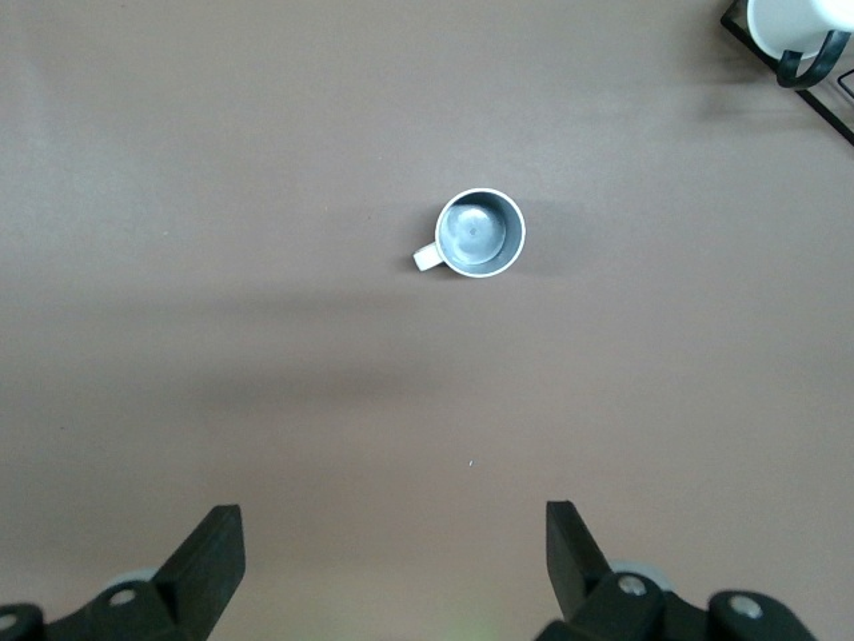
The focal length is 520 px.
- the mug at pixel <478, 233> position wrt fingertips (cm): 7 to the right, 11 up and 42 forward
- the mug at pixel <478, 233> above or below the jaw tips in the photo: above
